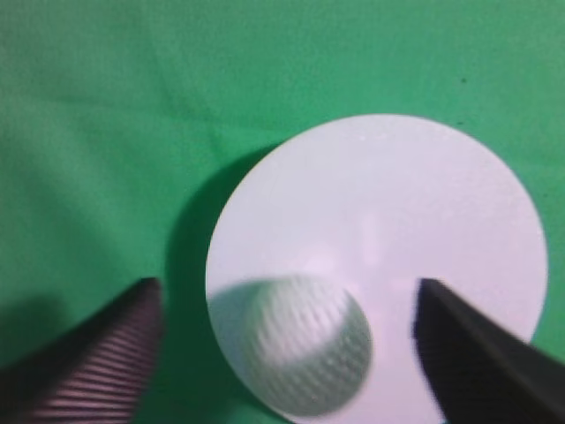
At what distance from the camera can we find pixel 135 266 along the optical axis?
0.185 meters

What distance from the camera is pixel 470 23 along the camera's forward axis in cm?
16.4

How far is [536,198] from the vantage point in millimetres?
165

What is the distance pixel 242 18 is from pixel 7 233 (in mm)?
136

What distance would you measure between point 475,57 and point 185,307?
0.152 metres

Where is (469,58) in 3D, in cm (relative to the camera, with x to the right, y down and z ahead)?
(7.0, -5.2, 16.5)

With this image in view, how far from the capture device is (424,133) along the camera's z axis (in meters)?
0.160

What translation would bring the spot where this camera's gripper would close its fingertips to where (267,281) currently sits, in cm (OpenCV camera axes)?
(-0.8, 0.1, 4.7)

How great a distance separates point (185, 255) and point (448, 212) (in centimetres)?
10.6

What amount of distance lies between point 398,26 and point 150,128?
0.350ft

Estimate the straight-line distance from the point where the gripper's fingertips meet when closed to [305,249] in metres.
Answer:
0.047

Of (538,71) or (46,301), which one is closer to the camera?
(538,71)

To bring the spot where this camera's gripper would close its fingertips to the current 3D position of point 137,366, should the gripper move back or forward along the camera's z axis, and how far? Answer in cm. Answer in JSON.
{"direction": "back", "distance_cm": 2.0}

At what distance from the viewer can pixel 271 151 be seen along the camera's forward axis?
17.7 cm

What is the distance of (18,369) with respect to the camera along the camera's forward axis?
0.075 meters

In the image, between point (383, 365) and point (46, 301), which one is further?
point (46, 301)

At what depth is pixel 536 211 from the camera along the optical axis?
164 millimetres

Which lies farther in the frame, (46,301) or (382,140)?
(46,301)

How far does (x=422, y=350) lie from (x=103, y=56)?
0.534 ft

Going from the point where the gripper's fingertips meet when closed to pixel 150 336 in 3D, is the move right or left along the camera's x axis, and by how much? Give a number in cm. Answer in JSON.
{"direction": "left", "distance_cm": 3.5}

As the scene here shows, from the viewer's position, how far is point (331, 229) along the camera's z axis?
0.165 m

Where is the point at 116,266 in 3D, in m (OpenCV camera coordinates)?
(-0.071, 0.030, 0.186)

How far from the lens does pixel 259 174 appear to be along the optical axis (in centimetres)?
16.1

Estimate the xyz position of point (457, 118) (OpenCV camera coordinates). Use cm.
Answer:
(6.7, -3.0, 16.7)
